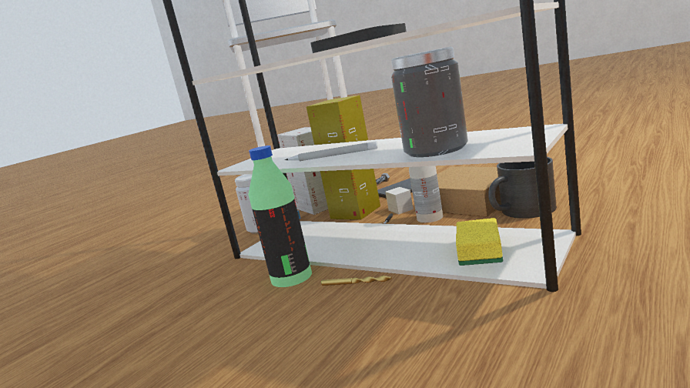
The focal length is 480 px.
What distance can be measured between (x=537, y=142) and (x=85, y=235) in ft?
3.700

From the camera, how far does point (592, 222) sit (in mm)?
680

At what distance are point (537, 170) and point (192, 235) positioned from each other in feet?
2.439

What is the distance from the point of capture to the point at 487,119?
1670 mm

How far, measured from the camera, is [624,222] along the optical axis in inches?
25.99

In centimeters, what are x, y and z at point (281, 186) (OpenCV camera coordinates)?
(-8.6, -1.0, 64.8)

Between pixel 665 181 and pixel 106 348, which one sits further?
pixel 665 181

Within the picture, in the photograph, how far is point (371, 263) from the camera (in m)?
0.680

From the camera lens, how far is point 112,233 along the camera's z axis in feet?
3.826

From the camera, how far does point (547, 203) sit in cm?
50.0

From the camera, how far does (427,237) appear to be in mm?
733

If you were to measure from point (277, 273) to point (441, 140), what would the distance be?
293 millimetres

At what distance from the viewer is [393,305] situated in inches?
22.36

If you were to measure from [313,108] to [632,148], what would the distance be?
671 mm

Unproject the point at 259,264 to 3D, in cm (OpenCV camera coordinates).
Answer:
(-13.9, 11.5, 77.9)

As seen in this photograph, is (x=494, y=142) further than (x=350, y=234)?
No

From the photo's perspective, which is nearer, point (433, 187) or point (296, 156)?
point (296, 156)
